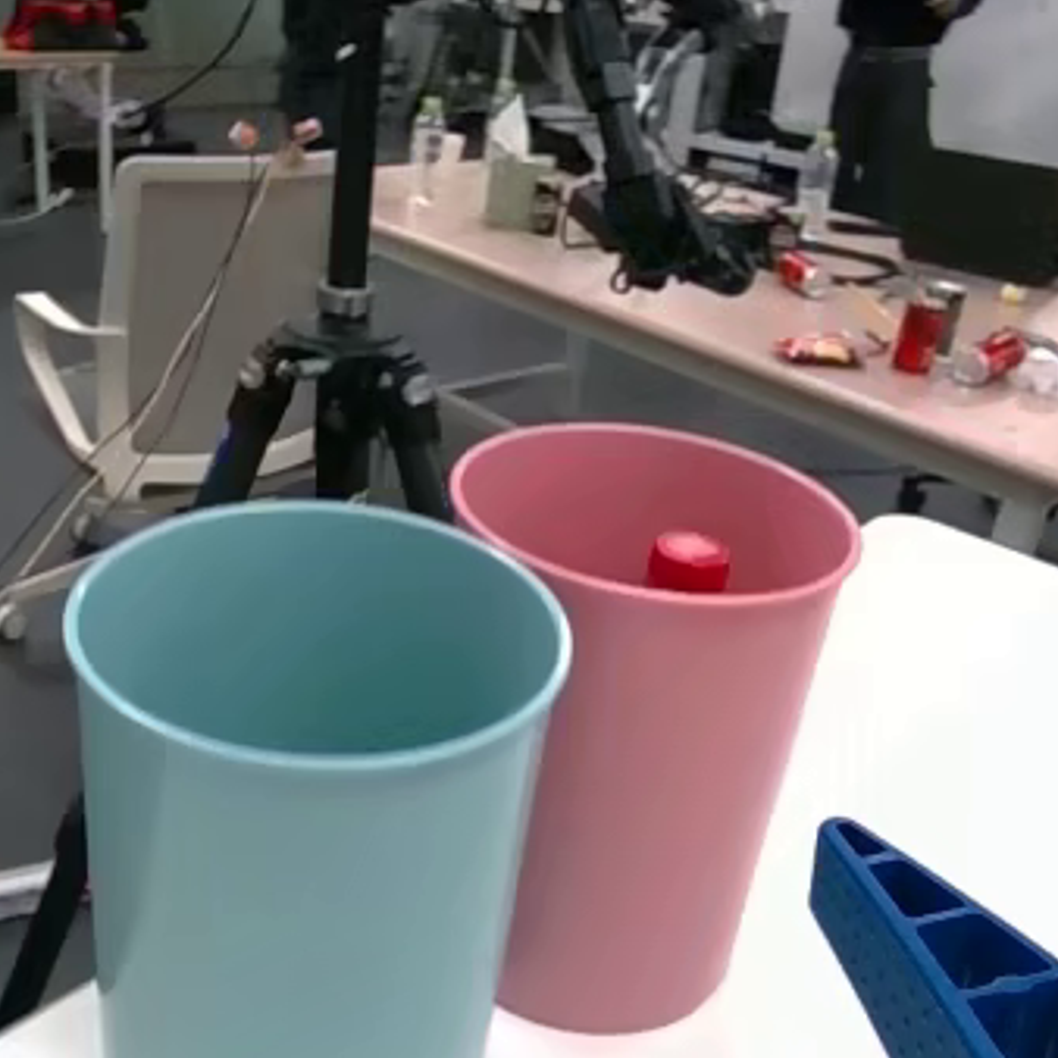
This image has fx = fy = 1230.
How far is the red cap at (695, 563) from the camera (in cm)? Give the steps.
Actual span ≈ 3.2 cm
Endpoints: (646, 563), (730, 563)
Span in the image = 730 − 646 = 84 px
Distance from the camera = focal length × actual span / span in the image = 1230 × 3.2 / 84 = 46.9 cm
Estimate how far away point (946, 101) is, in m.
5.716
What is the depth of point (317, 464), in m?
1.037
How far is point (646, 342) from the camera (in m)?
1.870
